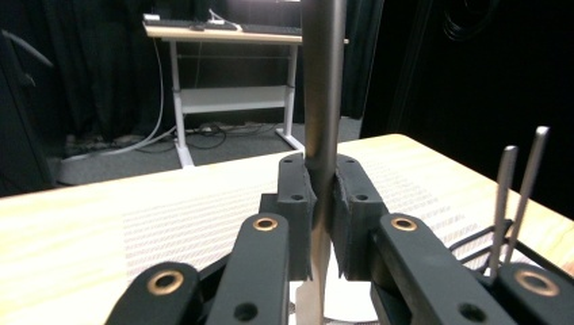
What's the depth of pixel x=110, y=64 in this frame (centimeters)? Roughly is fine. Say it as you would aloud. one hundred sixty-nine centimetres
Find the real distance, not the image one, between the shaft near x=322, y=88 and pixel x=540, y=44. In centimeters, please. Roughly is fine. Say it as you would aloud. one hundred thirty-six centimetres
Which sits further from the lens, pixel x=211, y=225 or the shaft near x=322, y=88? pixel x=211, y=225
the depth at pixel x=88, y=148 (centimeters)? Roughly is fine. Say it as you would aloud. one hundred seventy-seven centimetres
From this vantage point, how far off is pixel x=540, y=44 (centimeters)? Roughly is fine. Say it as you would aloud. one hundred three centimetres
